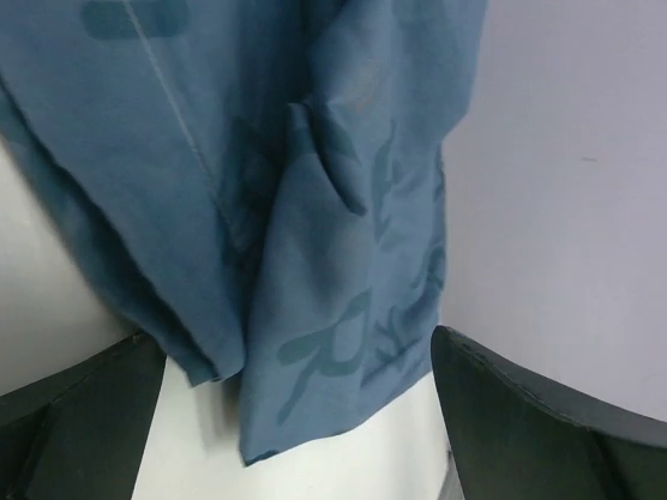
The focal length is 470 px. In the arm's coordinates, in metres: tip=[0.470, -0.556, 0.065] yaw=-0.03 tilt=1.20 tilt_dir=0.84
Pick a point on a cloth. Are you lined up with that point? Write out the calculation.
Cloth: pixel (226, 142)
Spot straight below the gripper: (233, 321)
Offset right in the picture ≈ -0.002 m
Offset up in the picture ≈ 0.061 m
Picture right, in the arm's axes = (cos(yaw), sin(yaw)) = (cos(-0.03), sin(-0.03)) = (1.000, -0.030)
Picture up, in the arm's axes = (-sin(yaw), cos(yaw)) = (0.030, 1.000)
Move = offset right × picture right + offset up × picture up = -0.002 × (1.000, -0.030) + 0.061 × (0.030, 1.000) = (0.000, 0.061) m
Goal = tip + move = (0.470, -0.556) + (0.000, 0.061) = (0.470, -0.495) m
Length of the move = √(0.000² + 0.061²) = 0.061 m
Lined up (within 0.02 m)? 0.061 ≥ 0.02, so no
